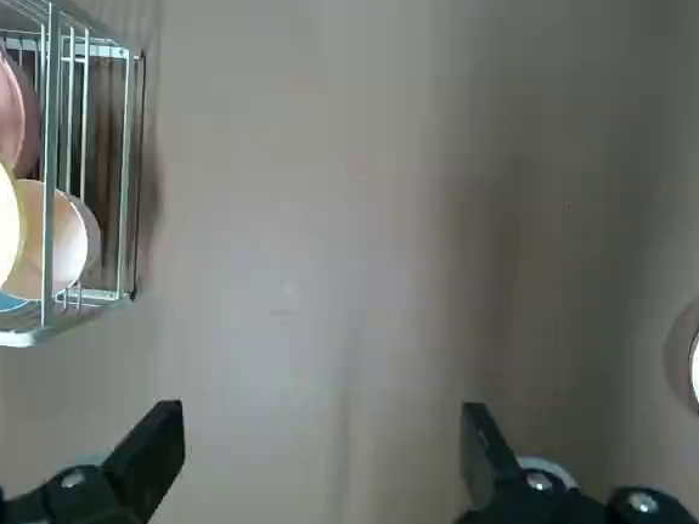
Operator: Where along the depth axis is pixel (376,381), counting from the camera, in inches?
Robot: I'd estimate 23.3 inches.
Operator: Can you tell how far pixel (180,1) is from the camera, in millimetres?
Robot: About 551 millimetres from the camera.
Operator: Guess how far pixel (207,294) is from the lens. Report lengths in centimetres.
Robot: Depth: 59.1 centimetres.
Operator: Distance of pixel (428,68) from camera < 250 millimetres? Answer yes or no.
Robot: No.
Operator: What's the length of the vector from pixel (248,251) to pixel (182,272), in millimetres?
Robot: I'd say 89 millimetres.
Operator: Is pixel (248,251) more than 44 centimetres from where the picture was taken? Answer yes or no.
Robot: Yes.
